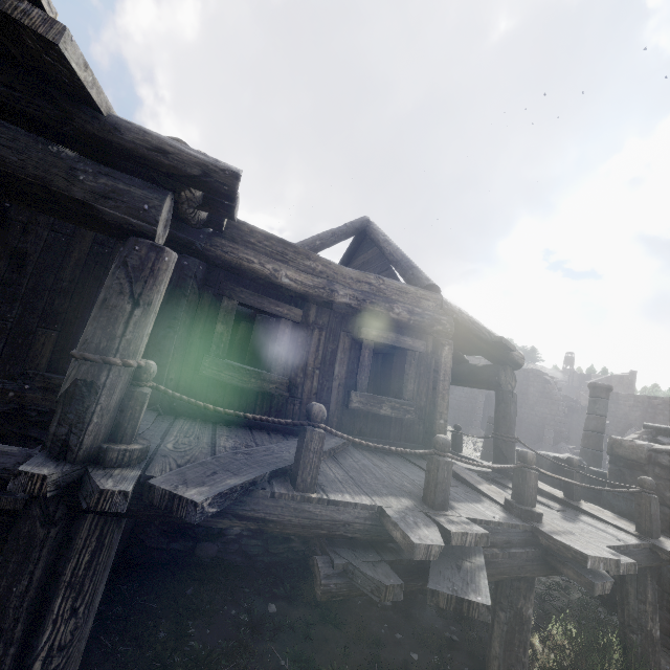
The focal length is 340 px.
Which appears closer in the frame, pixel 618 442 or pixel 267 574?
pixel 267 574

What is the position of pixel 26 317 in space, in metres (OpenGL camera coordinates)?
(-3.86, 0.22, -4.19)

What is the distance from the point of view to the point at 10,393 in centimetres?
403

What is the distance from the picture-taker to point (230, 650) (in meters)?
3.53

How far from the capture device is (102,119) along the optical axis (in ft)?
8.46

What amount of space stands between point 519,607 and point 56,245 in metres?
7.23

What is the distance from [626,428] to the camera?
30.9m

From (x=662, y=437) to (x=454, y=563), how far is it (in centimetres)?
664

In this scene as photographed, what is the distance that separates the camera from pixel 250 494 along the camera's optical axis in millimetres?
2787

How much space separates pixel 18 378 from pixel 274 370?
315 centimetres

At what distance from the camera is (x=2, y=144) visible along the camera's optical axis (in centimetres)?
242

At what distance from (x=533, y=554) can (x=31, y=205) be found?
588cm

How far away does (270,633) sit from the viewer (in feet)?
12.5

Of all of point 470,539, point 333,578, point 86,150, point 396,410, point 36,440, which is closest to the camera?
point 333,578

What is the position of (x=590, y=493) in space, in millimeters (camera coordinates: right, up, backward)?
(5504, -3410, -7203)

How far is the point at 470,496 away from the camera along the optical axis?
175 inches

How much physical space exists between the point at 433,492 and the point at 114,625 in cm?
359

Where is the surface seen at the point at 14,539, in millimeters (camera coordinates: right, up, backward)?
(-2108, -1345, -2201)

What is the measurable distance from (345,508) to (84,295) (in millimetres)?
4240

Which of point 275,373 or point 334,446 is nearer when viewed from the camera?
point 334,446

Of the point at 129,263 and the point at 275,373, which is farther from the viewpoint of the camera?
the point at 275,373

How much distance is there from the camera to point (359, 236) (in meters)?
11.0

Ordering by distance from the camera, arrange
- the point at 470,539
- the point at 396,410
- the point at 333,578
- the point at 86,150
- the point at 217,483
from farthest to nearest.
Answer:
the point at 396,410, the point at 86,150, the point at 470,539, the point at 333,578, the point at 217,483
